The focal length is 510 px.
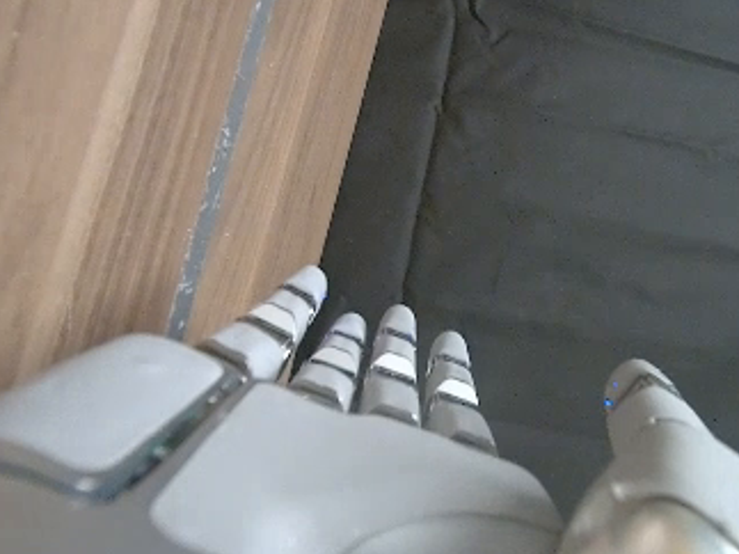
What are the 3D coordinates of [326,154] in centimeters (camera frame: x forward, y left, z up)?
(42.8, 3.2, 9.2)

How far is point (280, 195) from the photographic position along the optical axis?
0.34 meters

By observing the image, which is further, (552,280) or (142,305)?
(552,280)

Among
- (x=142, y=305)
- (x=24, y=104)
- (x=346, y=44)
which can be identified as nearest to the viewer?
(x=24, y=104)

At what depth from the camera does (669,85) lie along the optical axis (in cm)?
49.3

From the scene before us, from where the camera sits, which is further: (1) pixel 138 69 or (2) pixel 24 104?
(1) pixel 138 69

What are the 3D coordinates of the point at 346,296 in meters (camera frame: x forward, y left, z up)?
(0.495, 0.018, -0.018)

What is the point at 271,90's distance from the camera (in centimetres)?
28.9

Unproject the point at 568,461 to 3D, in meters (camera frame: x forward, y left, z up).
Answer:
(0.468, -0.196, -0.167)

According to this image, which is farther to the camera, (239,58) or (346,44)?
(346,44)

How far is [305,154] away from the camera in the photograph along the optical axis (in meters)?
0.38

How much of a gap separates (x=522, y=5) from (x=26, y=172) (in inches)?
19.50

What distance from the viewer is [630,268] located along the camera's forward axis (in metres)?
0.48

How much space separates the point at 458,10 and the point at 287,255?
0.30 metres

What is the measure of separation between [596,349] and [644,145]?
0.649 ft

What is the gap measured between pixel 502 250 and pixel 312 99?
0.752 ft

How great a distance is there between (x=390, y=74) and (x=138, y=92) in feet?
1.21

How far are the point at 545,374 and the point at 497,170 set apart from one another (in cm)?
19.2

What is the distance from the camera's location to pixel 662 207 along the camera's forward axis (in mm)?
483

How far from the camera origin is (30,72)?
0.14 meters

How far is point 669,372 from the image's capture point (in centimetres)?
46.9

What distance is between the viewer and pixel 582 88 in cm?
49.8

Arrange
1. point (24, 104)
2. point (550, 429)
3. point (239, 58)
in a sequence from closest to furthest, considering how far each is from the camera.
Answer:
1. point (24, 104)
2. point (239, 58)
3. point (550, 429)
